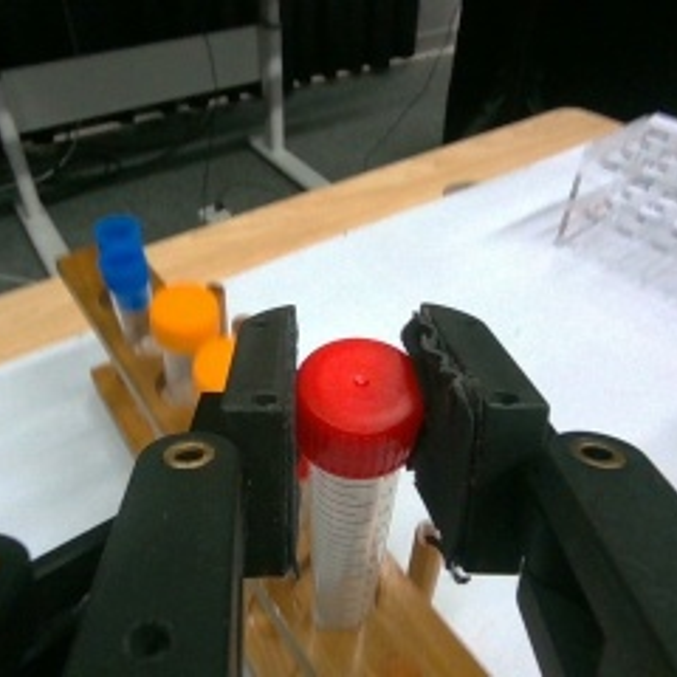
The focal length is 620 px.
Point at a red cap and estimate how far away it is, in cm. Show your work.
Pixel: (359, 407)
Edge pixels: (359, 339), (359, 478)
Size in pixels = 478 - 339 = 139 px
Actual size ~ 2.1 cm
Depth = focal length * actual size / size in pixels = 620 * 2.1 / 139 = 9.4 cm
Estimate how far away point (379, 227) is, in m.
0.460
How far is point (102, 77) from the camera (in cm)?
157.8
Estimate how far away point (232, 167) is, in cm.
189.6
